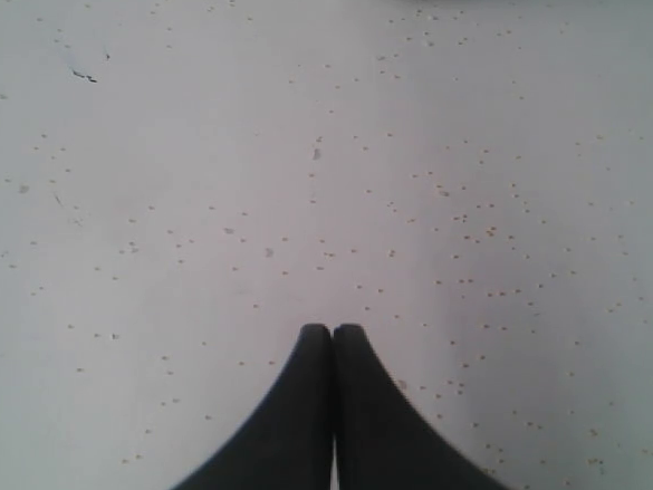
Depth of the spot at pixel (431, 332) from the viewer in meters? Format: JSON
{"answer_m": 0.277}

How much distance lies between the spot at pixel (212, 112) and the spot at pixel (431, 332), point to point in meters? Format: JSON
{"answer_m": 0.163}

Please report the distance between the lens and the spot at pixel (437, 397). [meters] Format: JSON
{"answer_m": 0.270}

